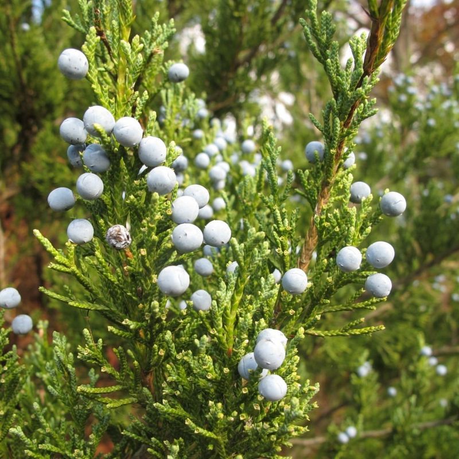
farther item, the spot at pixel (185, 101) vs the brown twig @ (346, 124) = spot at pixel (185, 101)
lens-to-berry with waxy bloom @ (73, 63) distance (inches) = 4.3
the pale blue fruit @ (173, 280) depth estimate (inches) = 4.1
distance from camera to the spot at pixel (139, 337) (inches) = 4.6
depth to the spot at pixel (140, 359) (inches) = 4.7
